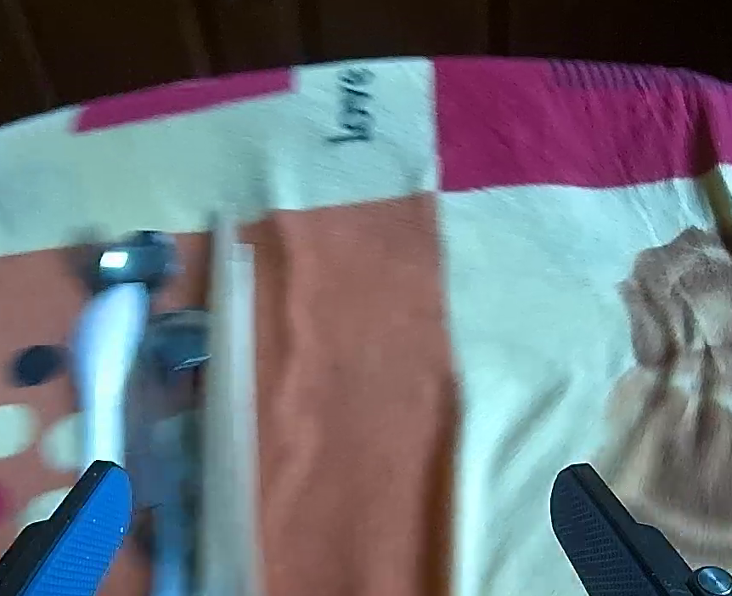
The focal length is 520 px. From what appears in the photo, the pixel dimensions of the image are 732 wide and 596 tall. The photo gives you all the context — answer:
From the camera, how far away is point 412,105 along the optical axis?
0.991ft

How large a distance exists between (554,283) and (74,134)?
1.054 ft

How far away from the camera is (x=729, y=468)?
179 millimetres

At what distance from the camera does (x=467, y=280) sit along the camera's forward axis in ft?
0.85

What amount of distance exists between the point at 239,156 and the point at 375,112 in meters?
0.09

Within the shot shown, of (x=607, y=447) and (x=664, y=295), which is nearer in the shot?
(x=607, y=447)

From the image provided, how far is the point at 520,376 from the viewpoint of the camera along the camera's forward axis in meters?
0.22

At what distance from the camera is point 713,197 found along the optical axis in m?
0.27

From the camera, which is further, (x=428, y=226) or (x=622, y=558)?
(x=428, y=226)

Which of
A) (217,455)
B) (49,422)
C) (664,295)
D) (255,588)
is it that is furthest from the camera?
(664,295)

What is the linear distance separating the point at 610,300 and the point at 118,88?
736 millimetres

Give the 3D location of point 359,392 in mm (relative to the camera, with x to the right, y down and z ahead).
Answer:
(-3, 40, 223)

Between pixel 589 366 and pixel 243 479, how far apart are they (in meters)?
0.16

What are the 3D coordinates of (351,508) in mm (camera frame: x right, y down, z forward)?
(-5, 80, 188)

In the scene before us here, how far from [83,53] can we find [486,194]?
0.67 meters

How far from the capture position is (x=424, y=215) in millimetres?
283

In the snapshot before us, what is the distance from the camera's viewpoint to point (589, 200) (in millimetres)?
283

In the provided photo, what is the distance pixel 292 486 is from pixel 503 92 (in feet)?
0.84

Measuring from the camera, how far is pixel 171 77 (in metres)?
0.68

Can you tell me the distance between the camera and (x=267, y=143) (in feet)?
0.99

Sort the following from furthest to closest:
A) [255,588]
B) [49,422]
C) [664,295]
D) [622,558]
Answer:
[664,295], [49,422], [255,588], [622,558]

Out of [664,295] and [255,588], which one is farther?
[664,295]

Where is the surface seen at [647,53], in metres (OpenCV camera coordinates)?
(0.427, -0.369, 0.644)
